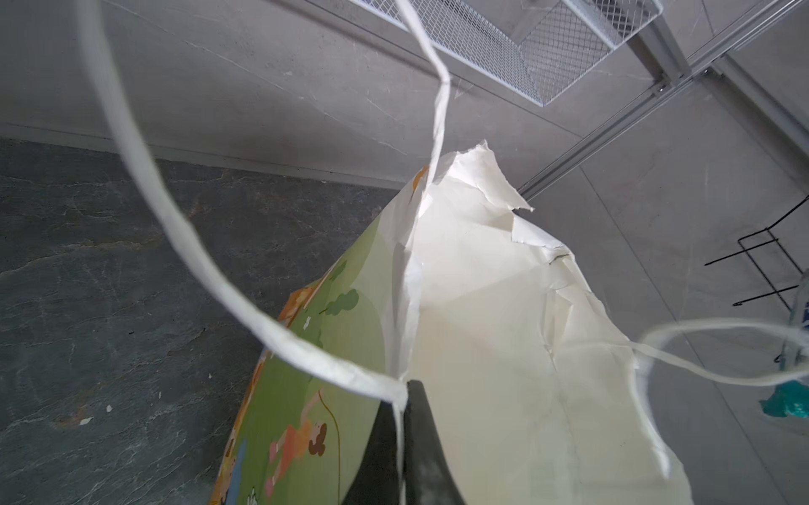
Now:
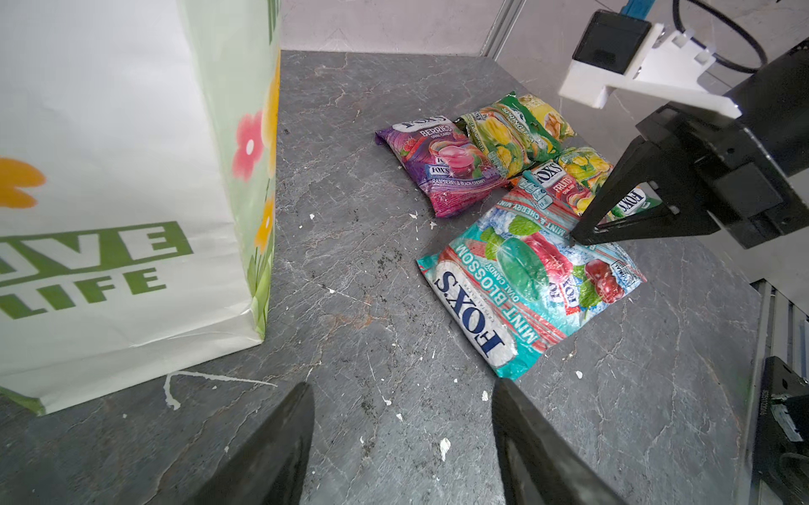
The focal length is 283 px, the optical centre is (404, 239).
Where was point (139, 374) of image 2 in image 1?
out of view
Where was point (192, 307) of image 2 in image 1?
out of view
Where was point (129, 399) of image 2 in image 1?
out of view
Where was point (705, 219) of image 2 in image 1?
out of view
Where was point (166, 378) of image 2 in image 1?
out of view
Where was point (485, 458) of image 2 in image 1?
out of view
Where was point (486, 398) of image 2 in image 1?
out of view
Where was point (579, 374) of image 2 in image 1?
out of view
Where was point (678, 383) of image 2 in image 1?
out of view
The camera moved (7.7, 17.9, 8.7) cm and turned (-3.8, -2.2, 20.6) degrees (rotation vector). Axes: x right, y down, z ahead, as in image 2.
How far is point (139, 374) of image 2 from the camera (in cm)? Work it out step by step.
Same point in image 1: out of view, so can't triangulate
Depth: about 16.6 cm
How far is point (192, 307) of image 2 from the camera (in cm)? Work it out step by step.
Same point in image 1: out of view, so can't triangulate
Depth: about 14.1 cm
